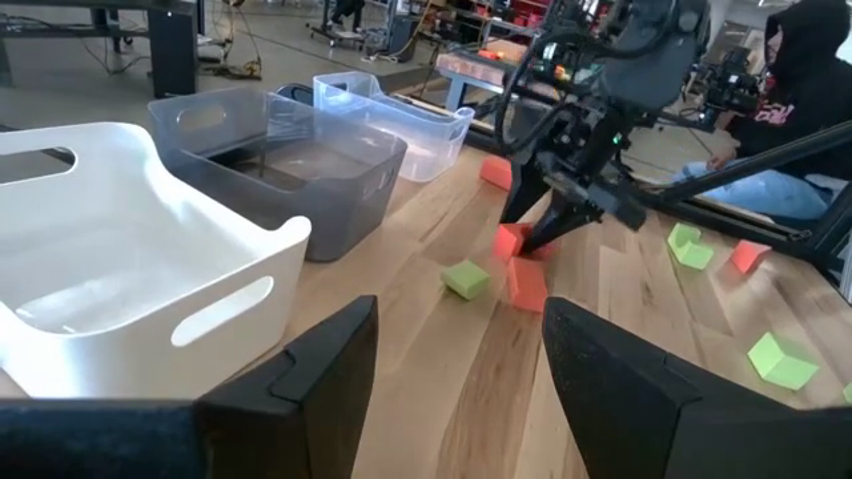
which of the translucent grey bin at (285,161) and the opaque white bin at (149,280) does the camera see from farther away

It's the translucent grey bin.

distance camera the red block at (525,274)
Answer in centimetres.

The red block at (525,274) sits about 39.6 cm away.

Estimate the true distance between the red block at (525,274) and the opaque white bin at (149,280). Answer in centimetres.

Somewhere around 29.9 cm.

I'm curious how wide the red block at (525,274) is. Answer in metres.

0.033 m, roughly.

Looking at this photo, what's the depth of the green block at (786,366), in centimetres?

Roughly 35.7 cm.

